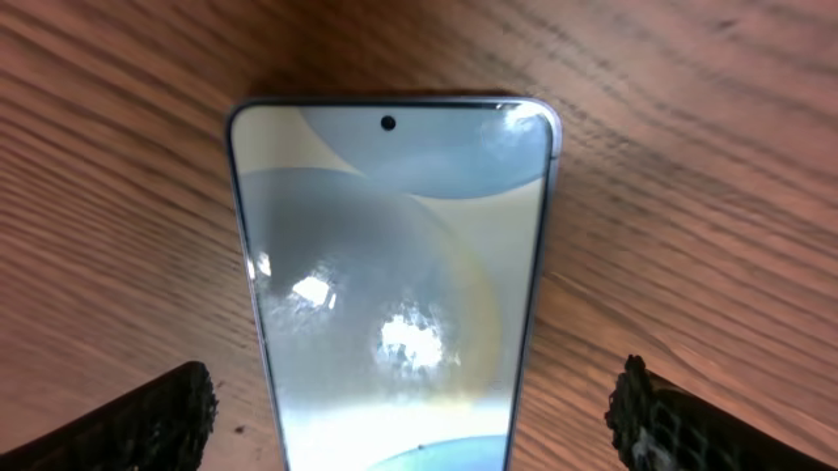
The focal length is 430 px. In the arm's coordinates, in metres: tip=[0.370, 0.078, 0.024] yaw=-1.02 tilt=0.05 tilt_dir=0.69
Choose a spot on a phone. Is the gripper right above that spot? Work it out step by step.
Phone: at (390, 189)
Spot straight below the gripper: (417, 316)
Gap right in the image ≈ -0.008 m
Gap up in the image ≈ 0.037 m
Image right, in the arm's axes = (cos(yaw), sin(yaw)) = (cos(-1.02), sin(-1.02)) = (0.523, -0.852)
Image up, in the arm's axes = (-sin(yaw), cos(yaw)) = (0.852, 0.523)
Move = gap right * image right + gap up * image up = -0.008 * (0.523, -0.852) + 0.037 * (0.852, 0.523) = (0.027, 0.026) m
Target = tip + move = (0.370, 0.078) + (0.027, 0.026) = (0.397, 0.104) m
Length of the move = sqrt(0.027^2 + 0.026^2) = 0.037 m
Lined up (within 0.02 m)? 0.037 >= 0.02, so no
